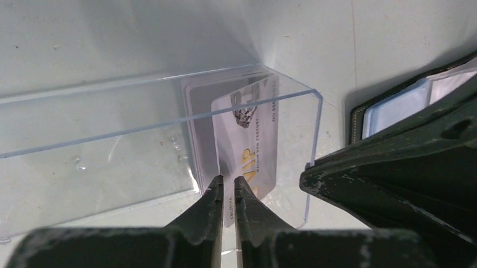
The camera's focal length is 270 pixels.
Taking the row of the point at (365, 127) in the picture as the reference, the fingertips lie below it.
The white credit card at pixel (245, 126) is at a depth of 15.1 cm.
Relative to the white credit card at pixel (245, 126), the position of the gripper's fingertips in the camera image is lower.
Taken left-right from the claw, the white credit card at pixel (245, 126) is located 0.8 cm right.
